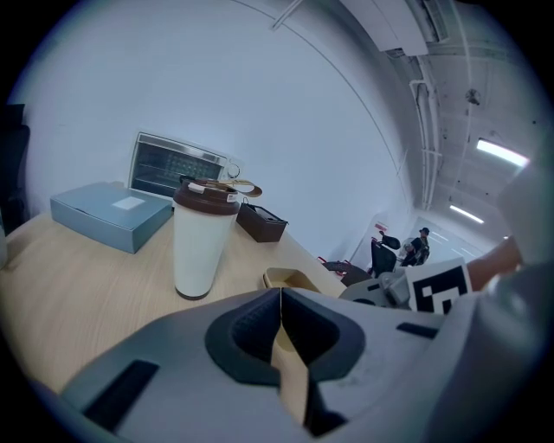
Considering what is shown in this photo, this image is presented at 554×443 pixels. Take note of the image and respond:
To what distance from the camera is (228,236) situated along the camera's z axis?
1.467 feet

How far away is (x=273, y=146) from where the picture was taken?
2.469 ft

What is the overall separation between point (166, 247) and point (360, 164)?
164.2cm

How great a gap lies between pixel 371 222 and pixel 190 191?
2345 mm

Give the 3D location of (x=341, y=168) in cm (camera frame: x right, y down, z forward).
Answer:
(58.5, -50.3, 109.5)

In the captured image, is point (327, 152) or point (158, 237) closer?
point (158, 237)

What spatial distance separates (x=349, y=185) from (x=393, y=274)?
134.3cm

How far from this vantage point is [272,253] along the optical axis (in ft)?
1.530

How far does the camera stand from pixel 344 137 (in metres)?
0.968

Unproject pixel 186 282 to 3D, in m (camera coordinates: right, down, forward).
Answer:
(-0.141, 0.092, 0.165)

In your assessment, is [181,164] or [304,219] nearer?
[181,164]

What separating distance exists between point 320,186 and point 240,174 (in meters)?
0.781

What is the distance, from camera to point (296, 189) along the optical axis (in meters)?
0.958

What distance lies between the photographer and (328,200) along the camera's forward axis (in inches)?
46.08

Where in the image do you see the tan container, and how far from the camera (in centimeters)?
(290, 279), 30.9 centimeters

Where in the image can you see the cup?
(203,239)

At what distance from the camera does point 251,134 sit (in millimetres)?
664

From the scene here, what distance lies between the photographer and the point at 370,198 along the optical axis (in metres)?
1.553

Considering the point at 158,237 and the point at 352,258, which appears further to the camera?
the point at 352,258
